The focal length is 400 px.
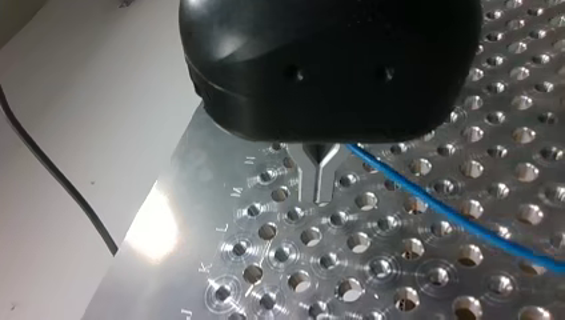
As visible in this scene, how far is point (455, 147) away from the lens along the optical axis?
0.587 ft

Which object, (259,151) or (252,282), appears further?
(259,151)

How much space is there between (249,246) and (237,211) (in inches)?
0.81

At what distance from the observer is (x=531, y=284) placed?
0.137 metres

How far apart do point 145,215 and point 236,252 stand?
5.8cm

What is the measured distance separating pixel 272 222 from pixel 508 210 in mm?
95

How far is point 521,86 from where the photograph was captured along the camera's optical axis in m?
0.190

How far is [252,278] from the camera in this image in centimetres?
16.5

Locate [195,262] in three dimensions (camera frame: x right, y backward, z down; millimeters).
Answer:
(-40, -178, 39)

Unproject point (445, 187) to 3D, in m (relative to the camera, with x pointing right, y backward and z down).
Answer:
(0.066, -0.168, 0.006)

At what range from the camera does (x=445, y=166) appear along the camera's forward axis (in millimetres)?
174

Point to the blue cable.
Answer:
(453, 212)

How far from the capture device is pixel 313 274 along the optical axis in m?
0.159

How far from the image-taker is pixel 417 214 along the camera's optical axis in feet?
0.539

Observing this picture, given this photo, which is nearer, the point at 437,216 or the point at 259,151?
the point at 437,216

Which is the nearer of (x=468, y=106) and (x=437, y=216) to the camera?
(x=437, y=216)

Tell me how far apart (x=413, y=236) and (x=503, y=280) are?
0.109 ft

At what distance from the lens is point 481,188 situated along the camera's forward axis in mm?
163
